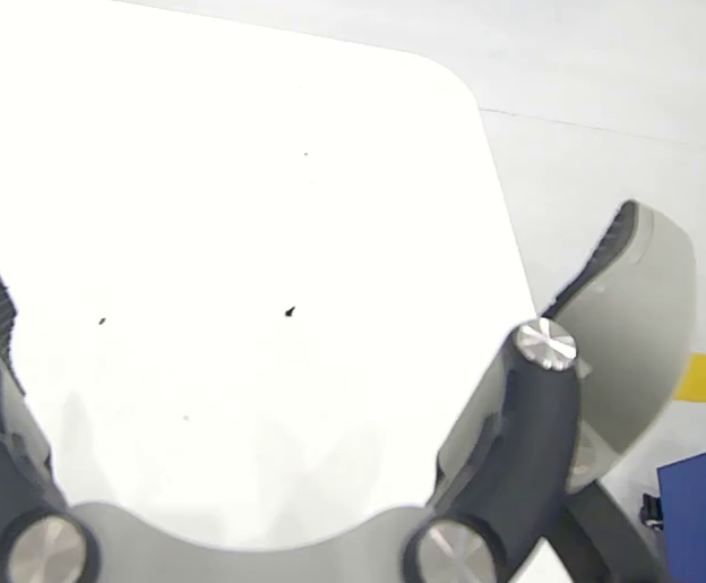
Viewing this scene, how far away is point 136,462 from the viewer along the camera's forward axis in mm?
229

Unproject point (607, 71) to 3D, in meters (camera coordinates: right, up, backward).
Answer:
(0.770, 0.666, -1.671)

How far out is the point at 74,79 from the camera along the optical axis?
0.313m

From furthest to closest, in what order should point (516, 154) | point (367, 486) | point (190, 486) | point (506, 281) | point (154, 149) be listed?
1. point (516, 154)
2. point (506, 281)
3. point (154, 149)
4. point (367, 486)
5. point (190, 486)

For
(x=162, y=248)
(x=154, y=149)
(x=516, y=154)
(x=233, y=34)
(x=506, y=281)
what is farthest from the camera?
(x=516, y=154)

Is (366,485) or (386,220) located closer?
(366,485)

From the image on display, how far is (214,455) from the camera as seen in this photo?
0.240m

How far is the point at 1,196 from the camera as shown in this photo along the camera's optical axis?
0.263 m

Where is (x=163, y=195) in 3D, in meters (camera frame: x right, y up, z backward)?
(-0.110, 0.053, -0.293)

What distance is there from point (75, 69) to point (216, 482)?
26.8 centimetres

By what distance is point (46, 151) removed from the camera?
0.284 metres

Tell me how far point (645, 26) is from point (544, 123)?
82.2cm

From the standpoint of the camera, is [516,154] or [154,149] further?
[516,154]

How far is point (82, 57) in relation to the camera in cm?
32.4

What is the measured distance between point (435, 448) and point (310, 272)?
0.105 meters

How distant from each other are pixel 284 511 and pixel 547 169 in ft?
4.283

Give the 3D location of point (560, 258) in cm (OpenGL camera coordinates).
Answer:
(43.7, 7.4, -125.3)

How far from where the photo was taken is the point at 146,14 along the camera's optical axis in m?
0.358

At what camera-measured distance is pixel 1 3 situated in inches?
12.79

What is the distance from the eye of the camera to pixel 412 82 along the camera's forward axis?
1.321 feet

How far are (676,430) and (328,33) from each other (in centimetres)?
120.2

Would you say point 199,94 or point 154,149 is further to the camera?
point 199,94

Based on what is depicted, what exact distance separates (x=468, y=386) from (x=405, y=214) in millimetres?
107
